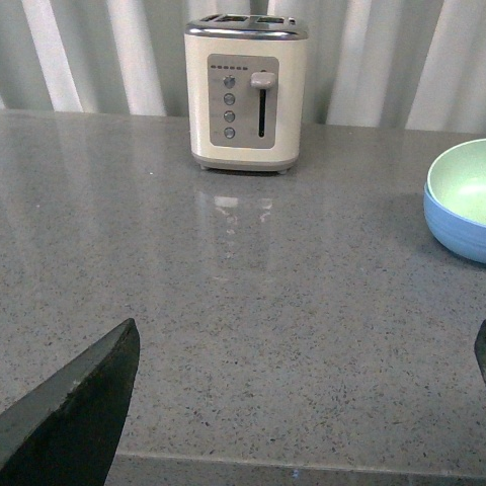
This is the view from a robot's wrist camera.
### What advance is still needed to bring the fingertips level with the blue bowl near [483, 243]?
About 22.7 cm.

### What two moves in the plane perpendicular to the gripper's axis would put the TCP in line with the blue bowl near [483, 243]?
Right: 18.0 cm, down: 10.1 cm.

